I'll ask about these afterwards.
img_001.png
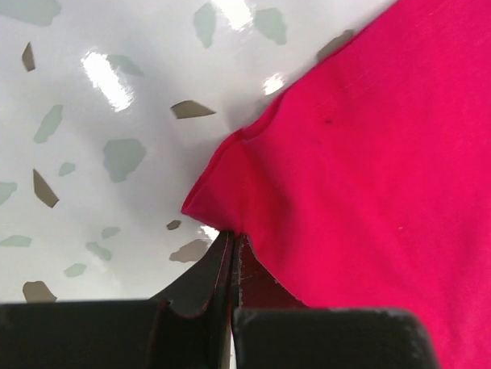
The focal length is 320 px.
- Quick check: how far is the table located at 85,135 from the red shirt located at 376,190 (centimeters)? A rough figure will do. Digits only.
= 14
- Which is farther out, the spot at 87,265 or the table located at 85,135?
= spot at 87,265
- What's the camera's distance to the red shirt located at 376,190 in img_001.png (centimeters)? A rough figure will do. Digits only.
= 16
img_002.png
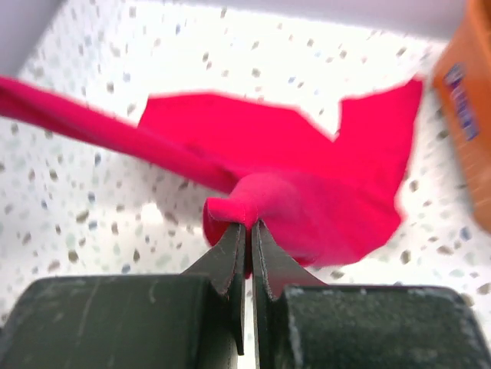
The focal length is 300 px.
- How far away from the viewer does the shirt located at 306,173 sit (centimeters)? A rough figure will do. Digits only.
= 47
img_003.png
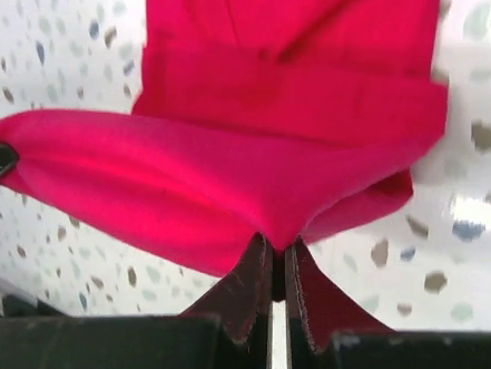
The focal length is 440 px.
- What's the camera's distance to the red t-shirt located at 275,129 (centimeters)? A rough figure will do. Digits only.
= 30
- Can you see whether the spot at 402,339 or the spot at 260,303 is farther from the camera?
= spot at 260,303
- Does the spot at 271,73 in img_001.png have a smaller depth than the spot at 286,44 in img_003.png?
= yes
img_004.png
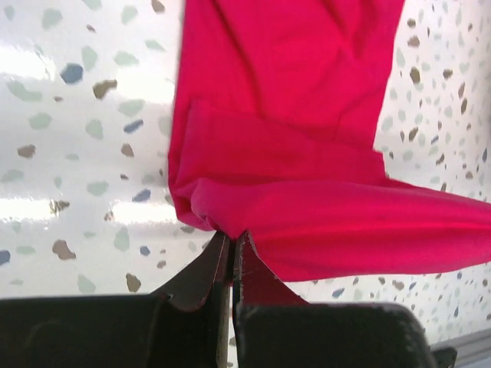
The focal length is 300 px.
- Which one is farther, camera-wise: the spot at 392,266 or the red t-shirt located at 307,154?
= red t-shirt located at 307,154
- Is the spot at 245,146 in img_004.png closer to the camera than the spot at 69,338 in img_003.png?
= no
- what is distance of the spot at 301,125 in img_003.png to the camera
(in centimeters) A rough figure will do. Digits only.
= 29
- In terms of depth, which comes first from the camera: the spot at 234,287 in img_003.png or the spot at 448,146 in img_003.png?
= spot at 234,287 in img_003.png
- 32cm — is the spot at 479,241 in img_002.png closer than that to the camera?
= no
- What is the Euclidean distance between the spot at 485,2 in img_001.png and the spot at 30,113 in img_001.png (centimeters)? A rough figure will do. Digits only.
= 20
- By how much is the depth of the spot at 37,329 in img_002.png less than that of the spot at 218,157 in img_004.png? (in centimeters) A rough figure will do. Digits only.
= 23
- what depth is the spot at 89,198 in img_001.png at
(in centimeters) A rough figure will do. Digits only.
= 15
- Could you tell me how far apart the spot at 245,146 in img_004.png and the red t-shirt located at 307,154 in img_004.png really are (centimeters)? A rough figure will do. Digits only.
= 7
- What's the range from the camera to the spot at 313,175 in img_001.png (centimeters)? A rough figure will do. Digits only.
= 15
